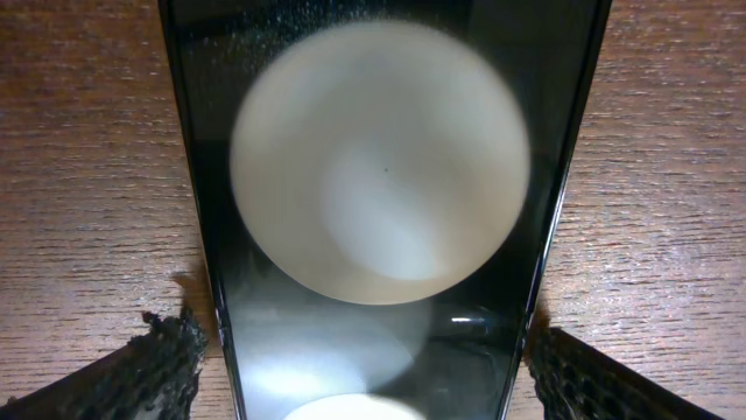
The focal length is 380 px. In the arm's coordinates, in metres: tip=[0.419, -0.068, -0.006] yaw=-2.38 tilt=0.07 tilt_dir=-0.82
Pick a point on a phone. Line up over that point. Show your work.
Phone: at (373, 210)
Going straight down, the gripper lands at: (369, 344)
Error right in the image ≈ 0.001 m
Error up in the image ≈ 0.038 m
Image right, in the arm's axes = (cos(yaw), sin(yaw)) = (cos(-2.38), sin(-2.38)) = (-0.724, -0.690)
Image up, in the arm's axes = (-sin(yaw), cos(yaw)) = (0.690, -0.724)
Move = error right × image right + error up × image up = 0.001 × (-0.724, -0.690) + 0.038 × (0.690, -0.724) = (0.025, -0.028) m
New position = tip + move = (0.419, -0.068) + (0.025, -0.028) = (0.444, -0.096) m
Distance to move = √(0.025² + (-0.028)²) = 0.038 m
Lined up to begin with (within 0.02 m)? 0.038 ≥ 0.02, so no
